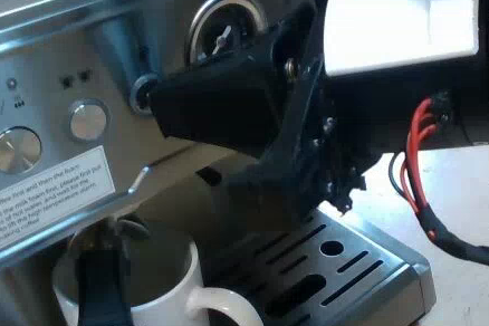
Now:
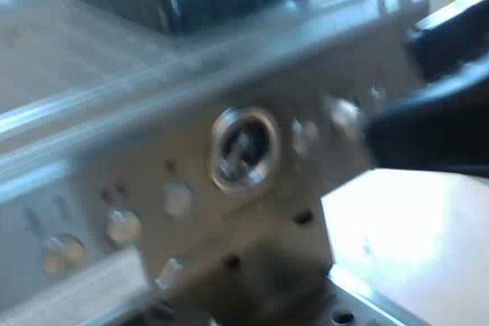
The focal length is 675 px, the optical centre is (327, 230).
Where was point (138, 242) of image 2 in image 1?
[106, 142]
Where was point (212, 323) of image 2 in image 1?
[192, 246]
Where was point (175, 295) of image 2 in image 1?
[152, 213]
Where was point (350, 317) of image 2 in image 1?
[339, 247]
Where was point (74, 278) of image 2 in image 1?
[32, 179]
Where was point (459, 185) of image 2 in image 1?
hidden
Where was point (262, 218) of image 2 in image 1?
hidden
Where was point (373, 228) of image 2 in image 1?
hidden
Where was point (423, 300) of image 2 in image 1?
[413, 231]
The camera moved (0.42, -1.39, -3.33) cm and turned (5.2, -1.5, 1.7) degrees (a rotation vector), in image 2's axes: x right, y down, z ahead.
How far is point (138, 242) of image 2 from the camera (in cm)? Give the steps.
Same point in image 1: (106, 142)
Lens distortion: small
Without the rotation = (106, 142) rotated by (-5.2, 1.5, -1.7) degrees = (125, 210)
Shift in y = 210 - 242 = -32 px
Pixels from centre = 210 - 230 = -20 px
Depth = (focal length * move down - pixels from centre * move ahead) / shift = (675 * (-1.39) - (-20) * (-3.33)) / (-32) = (-938.25 - 66.6) / (-32) = -1004.85 / (-32) = 31.4 cm
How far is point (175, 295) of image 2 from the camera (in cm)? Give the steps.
Same point in image 1: (152, 213)
Lens distortion: small
Without the rotation = (152, 213) rotated by (-5.2, 1.5, -1.7) degrees = (171, 279)
Shift in y = 279 - 295 = -16 px
Pixels from centre = 279 - 230 = 49 px
Depth = (focal length * move down - pixels from centre * move ahead) / shift = (675 * (-1.39) - 49 * (-3.33)) / (-16) = (-938.25 - (-163.17)) / (-16) = -775.08 / (-16) = 48.4 cm
